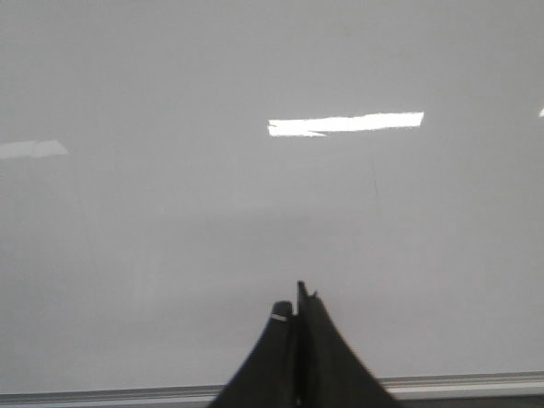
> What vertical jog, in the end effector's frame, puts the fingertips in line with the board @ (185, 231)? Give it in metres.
Down by 0.069 m.
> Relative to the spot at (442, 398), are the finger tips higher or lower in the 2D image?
Higher.
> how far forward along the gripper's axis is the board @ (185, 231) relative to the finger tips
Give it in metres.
0.229 m.
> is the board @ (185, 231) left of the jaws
Yes.
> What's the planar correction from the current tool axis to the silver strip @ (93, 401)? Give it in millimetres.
Left by 167 mm; down by 207 mm.
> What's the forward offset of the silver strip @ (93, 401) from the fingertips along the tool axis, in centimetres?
19.7 cm.
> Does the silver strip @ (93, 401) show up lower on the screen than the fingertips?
Yes.
